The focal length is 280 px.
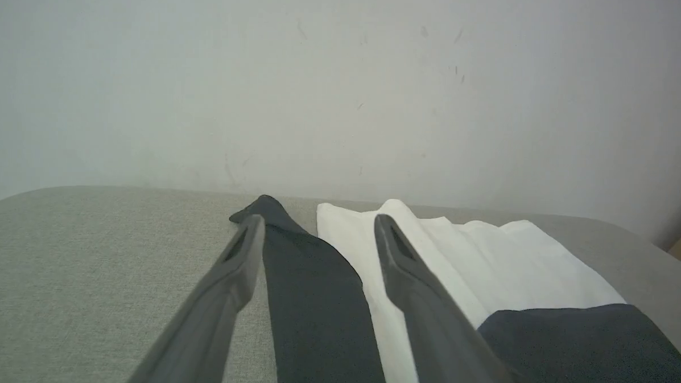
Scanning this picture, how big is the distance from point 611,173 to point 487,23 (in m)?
0.529

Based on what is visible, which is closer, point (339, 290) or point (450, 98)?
point (339, 290)

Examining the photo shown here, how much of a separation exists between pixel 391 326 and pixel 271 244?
0.135m

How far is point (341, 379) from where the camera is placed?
186 millimetres

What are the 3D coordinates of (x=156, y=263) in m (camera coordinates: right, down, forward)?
(-0.178, 0.070, 0.266)

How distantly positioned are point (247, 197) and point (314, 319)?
0.793 ft

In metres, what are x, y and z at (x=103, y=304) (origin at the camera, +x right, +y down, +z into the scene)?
(-0.193, 0.093, 0.218)

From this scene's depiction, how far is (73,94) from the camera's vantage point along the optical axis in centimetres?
43.4

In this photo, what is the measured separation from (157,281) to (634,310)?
444 mm

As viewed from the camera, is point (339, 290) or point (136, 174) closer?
point (339, 290)

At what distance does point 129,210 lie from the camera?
1.121ft

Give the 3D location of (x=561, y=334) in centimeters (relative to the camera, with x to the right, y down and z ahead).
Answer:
(18.8, 12.2, 24.2)

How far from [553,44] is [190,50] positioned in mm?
632

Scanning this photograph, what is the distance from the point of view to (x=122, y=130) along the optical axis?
0.479m

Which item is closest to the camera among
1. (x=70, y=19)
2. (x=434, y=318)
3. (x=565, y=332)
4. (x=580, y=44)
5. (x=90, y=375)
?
(x=434, y=318)

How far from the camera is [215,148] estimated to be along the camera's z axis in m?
0.520

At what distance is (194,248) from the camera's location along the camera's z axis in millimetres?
291

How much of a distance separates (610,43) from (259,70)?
25.96 inches

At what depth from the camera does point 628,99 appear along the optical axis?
587 mm

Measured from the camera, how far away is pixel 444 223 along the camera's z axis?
15.76 inches

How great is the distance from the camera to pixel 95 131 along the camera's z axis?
47.4cm

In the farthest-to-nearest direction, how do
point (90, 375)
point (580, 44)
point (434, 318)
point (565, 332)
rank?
point (580, 44)
point (565, 332)
point (90, 375)
point (434, 318)

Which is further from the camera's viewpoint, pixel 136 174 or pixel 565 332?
pixel 136 174
